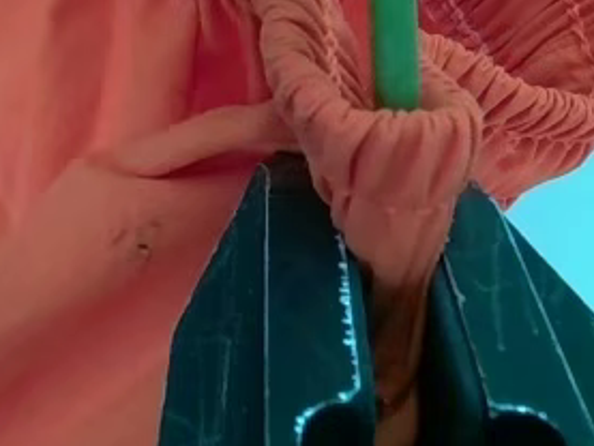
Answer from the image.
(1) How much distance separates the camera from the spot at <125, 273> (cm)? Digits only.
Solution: 10.1
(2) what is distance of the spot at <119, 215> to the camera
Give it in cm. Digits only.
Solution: 10.0
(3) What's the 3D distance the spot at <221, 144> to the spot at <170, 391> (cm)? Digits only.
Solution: 3.7
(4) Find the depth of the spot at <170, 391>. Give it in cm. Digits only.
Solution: 6.4
